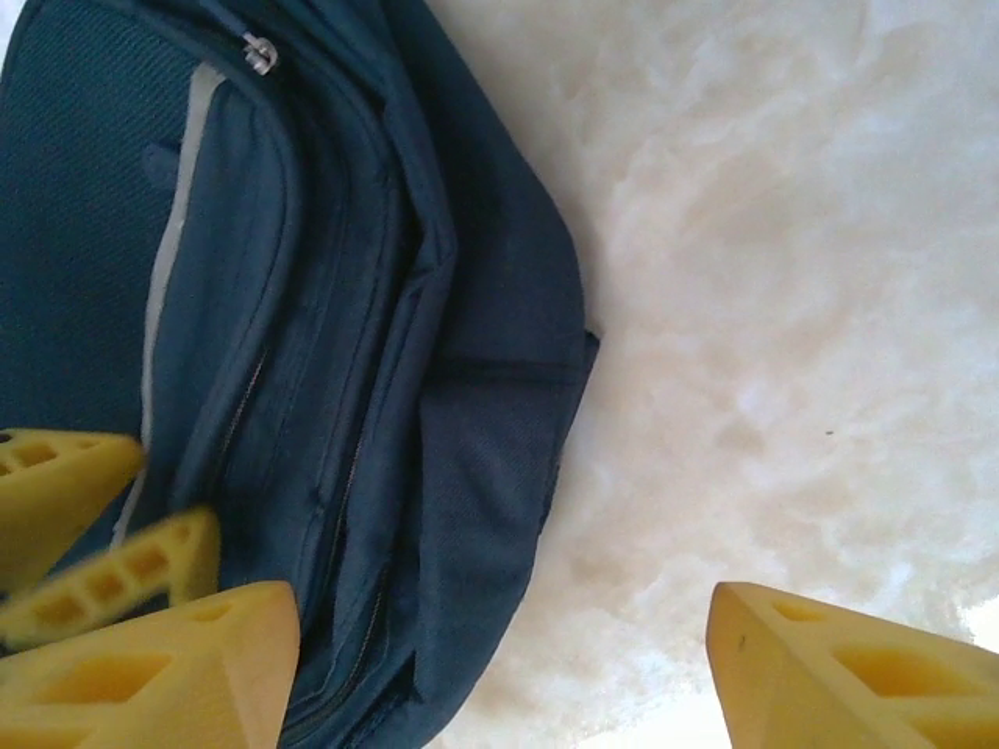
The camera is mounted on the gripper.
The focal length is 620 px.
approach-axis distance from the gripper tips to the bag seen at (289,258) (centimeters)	10.1
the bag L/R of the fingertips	left
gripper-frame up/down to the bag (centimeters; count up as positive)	+2.9
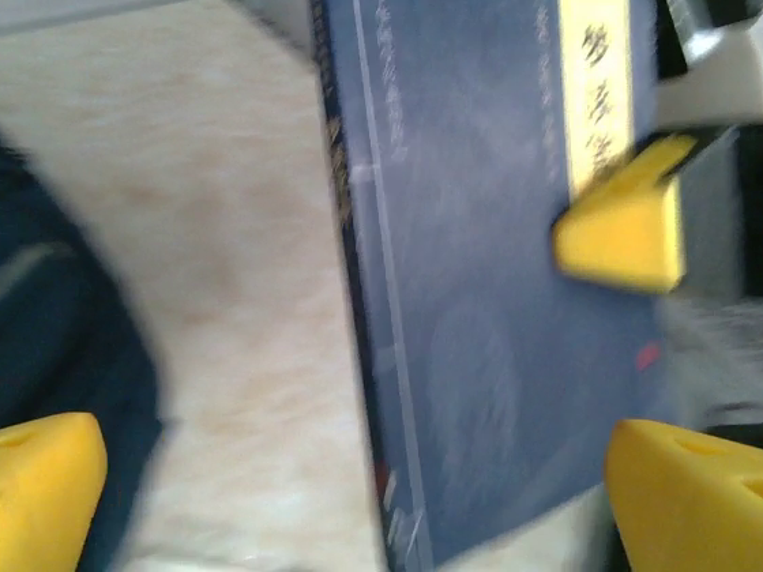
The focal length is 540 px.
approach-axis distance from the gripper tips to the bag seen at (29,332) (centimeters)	17.2
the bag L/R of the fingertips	left
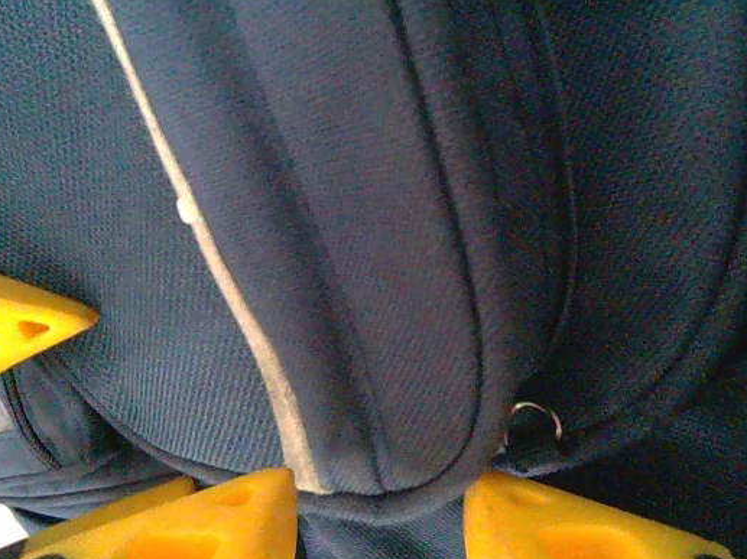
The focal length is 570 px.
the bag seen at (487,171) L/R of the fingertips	right
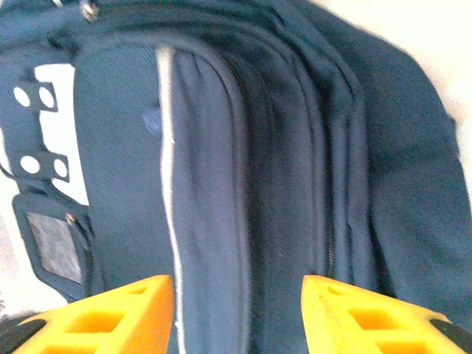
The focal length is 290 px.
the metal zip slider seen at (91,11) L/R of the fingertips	left
